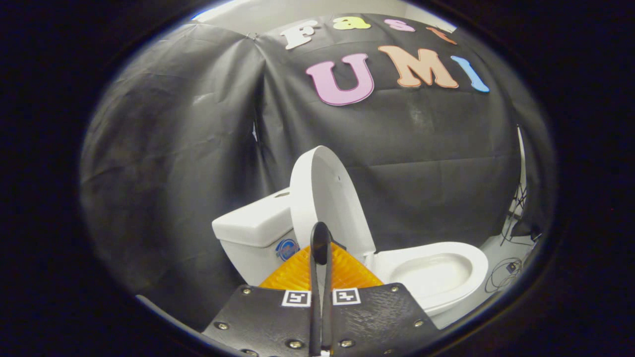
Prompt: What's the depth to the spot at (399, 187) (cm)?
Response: 63.9

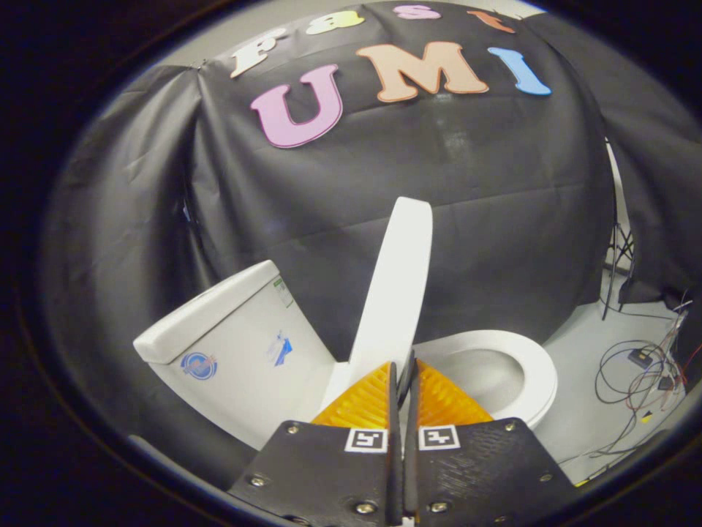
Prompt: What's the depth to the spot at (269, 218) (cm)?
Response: 72.9

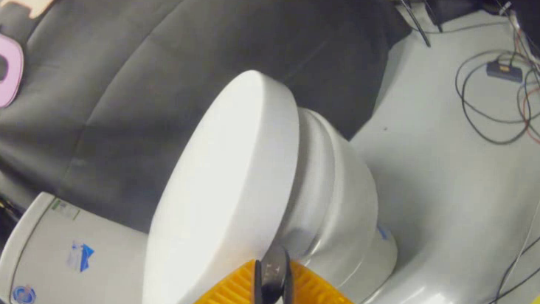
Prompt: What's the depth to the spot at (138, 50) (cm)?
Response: 49.6

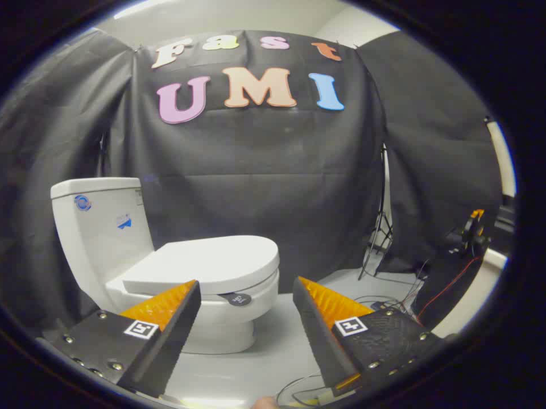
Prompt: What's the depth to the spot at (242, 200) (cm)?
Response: 84.4

